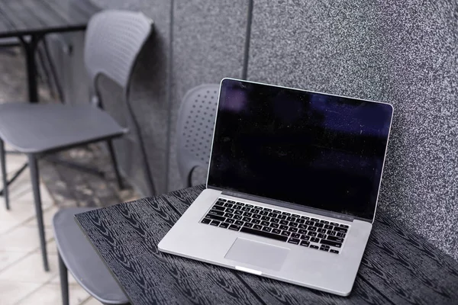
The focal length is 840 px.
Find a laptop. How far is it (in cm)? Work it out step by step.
Position in the image: (287, 186)
Opposite edges: (225, 266), (353, 99)
Size in pixels = sqrt((353 - 225)**2 + (266 - 99)**2) = 210 px
True size ~ 40.7 cm
Distance from the camera = focal length * true size / size in pixels = 840 * 40.7 / 210 = 162.8 cm
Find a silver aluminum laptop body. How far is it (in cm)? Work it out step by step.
Position in the image: (269, 248)
Opposite edges: (168, 252), (383, 161)
Size in pixels = sqrt((383 - 168)**2 + (252 - 161)**2) = 233 px
True size ~ 42.7 cm
Distance from the camera = focal length * true size / size in pixels = 840 * 42.7 / 233 = 153.9 cm
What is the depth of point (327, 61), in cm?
179.0
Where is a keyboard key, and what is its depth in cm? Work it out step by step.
Position in the image: (264, 234)
Opposite edges: (241, 229), (287, 239)
Size in pixels = sqrt((287 - 241)**2 + (239 - 229)**2) = 47 px
True size ~ 8.8 cm
Distance from the camera = focal length * true size / size in pixels = 840 * 8.8 / 47 = 157.3 cm
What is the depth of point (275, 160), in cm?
167.4
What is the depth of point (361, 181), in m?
1.61
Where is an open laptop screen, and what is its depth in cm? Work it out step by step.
Position in the image: (299, 147)
Opposite edges: (215, 130), (383, 162)
Size in pixels = sqrt((383 - 215)**2 + (162 - 130)**2) = 171 px
True size ~ 33.6 cm
Distance from the camera = focal length * true size / size in pixels = 840 * 33.6 / 171 = 165.1 cm
